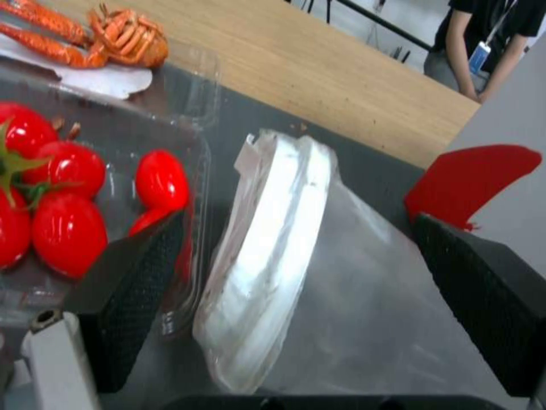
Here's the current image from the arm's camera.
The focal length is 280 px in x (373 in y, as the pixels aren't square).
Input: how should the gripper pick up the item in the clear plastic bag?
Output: Close on the firm whitish part inside rather than the loose film, which could slip or bunch up.
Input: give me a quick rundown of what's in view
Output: A clear plastic tray of red tomatoes sits on a dark surface next to a pale item in a clear bag, with orange crab legs or something similar at the top left. A curved red piece is on the right by a black gripper pad. Behind that there's a light wood surface and part of a person in dark clothes.
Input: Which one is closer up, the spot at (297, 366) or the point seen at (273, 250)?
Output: the point seen at (273, 250)
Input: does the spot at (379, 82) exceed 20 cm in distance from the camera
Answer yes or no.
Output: yes
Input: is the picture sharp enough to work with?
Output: It's a bit soft and there's glare on the shiny plastic, but the main objects are still easy to make out.
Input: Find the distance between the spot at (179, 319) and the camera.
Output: 13.8 cm
